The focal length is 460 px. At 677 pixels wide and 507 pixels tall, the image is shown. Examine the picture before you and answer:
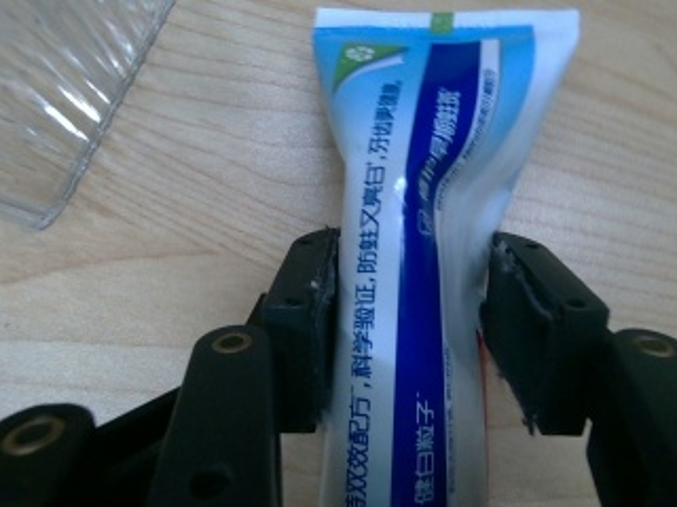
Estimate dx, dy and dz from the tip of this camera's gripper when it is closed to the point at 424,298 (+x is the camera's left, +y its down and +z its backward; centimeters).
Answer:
(0.3, 0.1, 3.3)

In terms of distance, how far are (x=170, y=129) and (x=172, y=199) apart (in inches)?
0.70

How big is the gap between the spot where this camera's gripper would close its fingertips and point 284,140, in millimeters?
47

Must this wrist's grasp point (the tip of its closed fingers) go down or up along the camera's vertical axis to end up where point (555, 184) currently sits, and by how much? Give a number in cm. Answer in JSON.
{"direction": "up", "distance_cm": 2.5}

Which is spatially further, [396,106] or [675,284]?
[675,284]

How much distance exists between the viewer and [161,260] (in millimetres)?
112

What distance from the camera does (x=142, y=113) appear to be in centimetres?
11.7

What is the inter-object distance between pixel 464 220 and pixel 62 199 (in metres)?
0.092

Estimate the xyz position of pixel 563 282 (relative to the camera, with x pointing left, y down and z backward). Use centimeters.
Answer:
(-3.8, 0.5, -7.4)

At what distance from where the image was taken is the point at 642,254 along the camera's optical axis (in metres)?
0.115

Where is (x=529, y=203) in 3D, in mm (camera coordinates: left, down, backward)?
(-50, -13, -116)

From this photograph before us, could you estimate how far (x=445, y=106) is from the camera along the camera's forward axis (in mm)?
85

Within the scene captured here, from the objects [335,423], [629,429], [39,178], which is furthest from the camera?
[39,178]

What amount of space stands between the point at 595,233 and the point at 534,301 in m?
0.056

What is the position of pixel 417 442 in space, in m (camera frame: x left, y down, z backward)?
(-0.013, 0.030, -0.072)

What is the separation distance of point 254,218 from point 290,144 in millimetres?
21

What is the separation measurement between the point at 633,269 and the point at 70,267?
0.139m

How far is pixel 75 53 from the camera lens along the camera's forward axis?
0.117 m

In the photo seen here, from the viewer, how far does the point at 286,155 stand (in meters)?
0.117

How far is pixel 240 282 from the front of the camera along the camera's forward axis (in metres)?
0.111

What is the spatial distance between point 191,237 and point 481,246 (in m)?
0.067

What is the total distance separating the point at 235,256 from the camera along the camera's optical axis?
11.2 centimetres

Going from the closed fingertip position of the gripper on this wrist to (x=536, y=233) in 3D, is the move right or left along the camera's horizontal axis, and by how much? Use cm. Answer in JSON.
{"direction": "right", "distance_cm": 3.3}

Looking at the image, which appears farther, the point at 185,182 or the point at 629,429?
the point at 185,182

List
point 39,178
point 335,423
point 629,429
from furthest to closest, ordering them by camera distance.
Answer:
point 39,178 → point 335,423 → point 629,429

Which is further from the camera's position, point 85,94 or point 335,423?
point 85,94

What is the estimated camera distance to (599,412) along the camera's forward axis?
0.065 m
